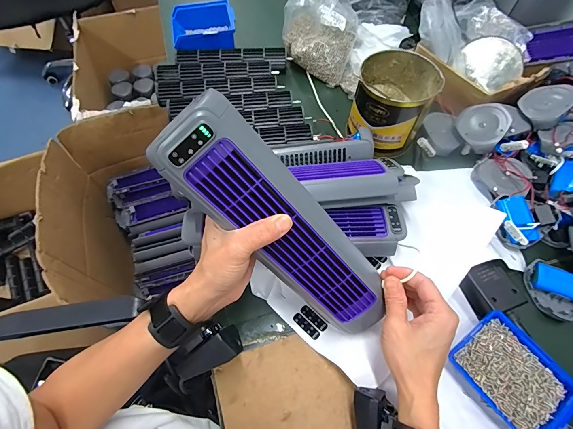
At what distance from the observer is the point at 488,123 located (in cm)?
53.7

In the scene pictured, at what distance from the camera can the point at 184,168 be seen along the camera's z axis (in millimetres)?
256

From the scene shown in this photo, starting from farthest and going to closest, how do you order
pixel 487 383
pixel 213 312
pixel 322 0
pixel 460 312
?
1. pixel 322 0
2. pixel 460 312
3. pixel 487 383
4. pixel 213 312

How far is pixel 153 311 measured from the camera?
30.7 cm

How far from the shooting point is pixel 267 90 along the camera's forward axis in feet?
1.95

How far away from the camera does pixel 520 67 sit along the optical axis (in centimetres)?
58.7

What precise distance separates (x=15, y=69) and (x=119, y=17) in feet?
2.77

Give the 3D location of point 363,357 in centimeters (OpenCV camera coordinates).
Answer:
(9.0, 17.0, 38.9)

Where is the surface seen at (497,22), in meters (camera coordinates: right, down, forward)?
(0.396, -0.361, 0.631)

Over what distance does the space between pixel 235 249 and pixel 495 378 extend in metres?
0.33

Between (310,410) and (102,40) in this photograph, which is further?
(102,40)

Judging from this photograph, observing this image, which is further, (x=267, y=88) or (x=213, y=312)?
(x=267, y=88)

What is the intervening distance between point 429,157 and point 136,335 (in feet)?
1.70

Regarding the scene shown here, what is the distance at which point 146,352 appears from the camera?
308mm

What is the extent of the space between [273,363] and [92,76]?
1.01 meters

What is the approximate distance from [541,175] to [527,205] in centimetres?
8.2

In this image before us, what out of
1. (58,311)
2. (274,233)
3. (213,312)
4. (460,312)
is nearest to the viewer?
(274,233)

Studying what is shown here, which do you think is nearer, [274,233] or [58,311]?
[274,233]

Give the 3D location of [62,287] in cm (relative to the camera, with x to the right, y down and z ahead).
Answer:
(-47.5, 15.5, 66.2)

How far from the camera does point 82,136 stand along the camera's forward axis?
0.86 metres

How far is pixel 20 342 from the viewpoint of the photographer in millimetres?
614

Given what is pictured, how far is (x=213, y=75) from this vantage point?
60.5 centimetres

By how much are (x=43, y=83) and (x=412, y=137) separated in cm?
173.9
